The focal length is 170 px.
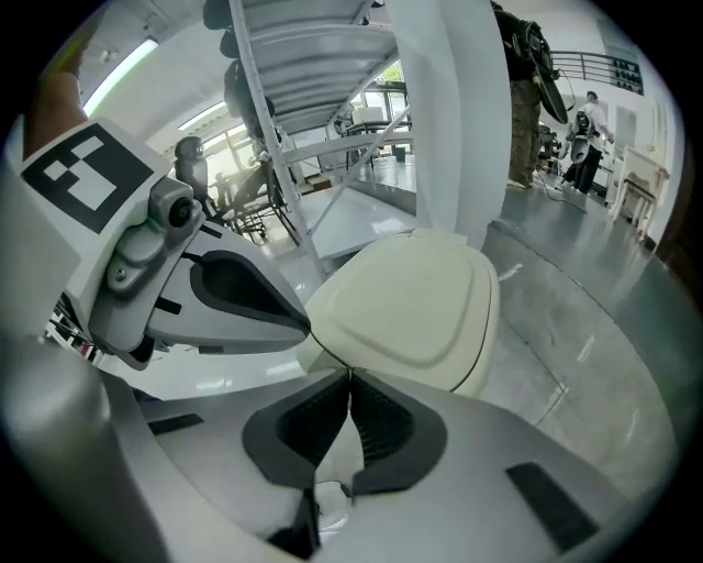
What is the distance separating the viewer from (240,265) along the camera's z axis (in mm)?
110

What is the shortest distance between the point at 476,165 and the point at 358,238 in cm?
54.1

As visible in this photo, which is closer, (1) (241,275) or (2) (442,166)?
(1) (241,275)

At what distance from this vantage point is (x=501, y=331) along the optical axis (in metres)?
0.48

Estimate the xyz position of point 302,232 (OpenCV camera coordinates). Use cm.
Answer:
(-19.0, -19.4, 60.6)

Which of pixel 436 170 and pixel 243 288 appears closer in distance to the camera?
pixel 243 288

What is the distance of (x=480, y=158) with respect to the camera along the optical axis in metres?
0.31

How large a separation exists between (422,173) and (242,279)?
612 millimetres

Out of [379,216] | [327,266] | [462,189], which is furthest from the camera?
[379,216]

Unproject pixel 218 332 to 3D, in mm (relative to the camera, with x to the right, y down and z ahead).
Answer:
(-78, 29, 78)

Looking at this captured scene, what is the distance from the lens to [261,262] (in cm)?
13.1

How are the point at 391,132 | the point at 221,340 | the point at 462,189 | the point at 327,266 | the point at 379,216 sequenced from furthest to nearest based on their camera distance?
1. the point at 379,216
2. the point at 327,266
3. the point at 391,132
4. the point at 462,189
5. the point at 221,340

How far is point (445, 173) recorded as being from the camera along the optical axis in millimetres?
385

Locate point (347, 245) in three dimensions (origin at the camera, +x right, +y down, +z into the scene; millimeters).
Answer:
(-20, -166, 728)

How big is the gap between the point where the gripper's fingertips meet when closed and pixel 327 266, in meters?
0.65

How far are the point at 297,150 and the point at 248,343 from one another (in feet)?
1.90

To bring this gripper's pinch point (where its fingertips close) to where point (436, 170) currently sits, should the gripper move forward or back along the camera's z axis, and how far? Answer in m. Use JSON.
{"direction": "forward", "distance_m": 0.306}

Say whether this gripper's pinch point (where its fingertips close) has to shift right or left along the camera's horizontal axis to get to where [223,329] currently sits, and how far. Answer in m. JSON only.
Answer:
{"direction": "left", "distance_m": 0.069}

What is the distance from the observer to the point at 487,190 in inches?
15.10

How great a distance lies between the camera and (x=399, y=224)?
2.601 feet

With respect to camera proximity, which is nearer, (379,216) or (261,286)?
(261,286)

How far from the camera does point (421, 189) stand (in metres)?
0.53

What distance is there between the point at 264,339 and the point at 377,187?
1.30 meters

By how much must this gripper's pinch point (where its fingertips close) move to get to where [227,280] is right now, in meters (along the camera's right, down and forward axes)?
(-0.087, -0.055, 0.001)

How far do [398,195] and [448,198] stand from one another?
622 millimetres

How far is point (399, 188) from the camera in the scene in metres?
0.92

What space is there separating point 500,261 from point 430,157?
0.43 meters
